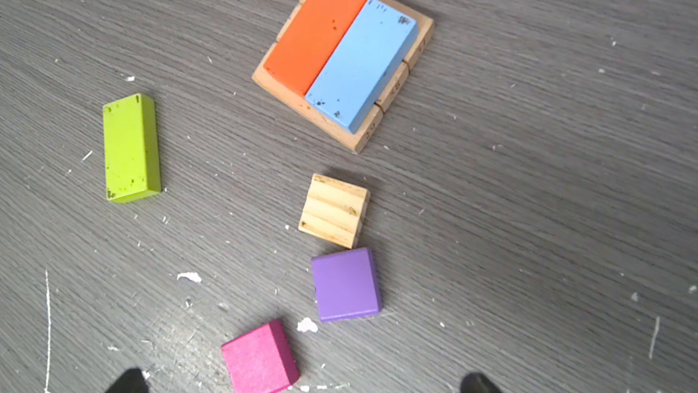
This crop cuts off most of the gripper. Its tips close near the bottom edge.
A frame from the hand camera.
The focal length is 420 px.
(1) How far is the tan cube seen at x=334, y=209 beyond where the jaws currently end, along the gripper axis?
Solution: Around 11.6 centimetres.
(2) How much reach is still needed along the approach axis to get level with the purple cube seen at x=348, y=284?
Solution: Around 9.2 centimetres.
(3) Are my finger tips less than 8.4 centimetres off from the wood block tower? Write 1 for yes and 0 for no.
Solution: 0
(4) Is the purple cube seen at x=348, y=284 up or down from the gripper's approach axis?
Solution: Down.
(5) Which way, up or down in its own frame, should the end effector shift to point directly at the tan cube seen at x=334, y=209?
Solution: Down.
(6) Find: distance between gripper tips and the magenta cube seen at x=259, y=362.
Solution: Around 12.5 centimetres.
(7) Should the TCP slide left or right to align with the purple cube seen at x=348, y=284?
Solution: Right.
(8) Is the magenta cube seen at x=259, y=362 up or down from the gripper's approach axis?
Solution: Down.
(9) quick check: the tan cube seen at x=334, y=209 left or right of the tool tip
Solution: Right.
